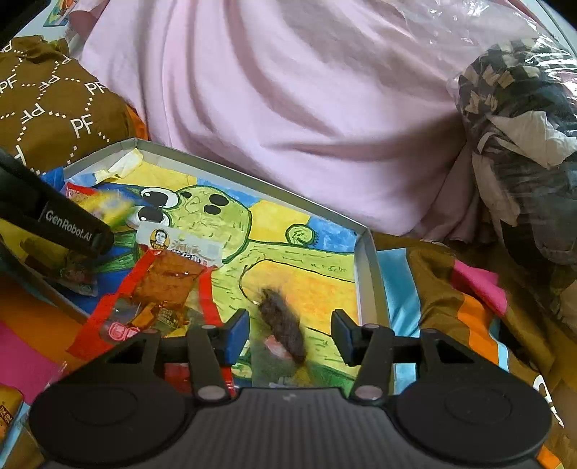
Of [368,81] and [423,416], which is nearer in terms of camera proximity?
[423,416]

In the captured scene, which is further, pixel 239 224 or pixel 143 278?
pixel 239 224

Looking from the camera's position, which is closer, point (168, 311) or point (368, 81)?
point (168, 311)

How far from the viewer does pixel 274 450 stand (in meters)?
0.04

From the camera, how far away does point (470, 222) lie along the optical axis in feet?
1.37

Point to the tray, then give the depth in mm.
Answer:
(368, 274), 274 mm

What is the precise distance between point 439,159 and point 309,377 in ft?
1.54

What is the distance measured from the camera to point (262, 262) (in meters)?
0.26

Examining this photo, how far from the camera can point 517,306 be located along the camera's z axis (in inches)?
9.79

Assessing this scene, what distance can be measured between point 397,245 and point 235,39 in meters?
0.42

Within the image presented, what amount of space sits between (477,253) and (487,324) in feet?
0.68

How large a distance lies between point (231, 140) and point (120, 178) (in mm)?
164

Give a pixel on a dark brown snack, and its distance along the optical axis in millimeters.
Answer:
[283, 325], 198 millimeters

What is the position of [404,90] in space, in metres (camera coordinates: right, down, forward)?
(0.210, -0.297, 0.397)

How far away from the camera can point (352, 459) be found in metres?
0.04

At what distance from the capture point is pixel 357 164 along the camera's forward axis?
16.50 inches

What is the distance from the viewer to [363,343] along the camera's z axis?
0.10 m

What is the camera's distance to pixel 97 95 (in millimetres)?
225

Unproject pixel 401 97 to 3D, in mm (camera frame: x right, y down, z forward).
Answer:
(201, -278, 398)
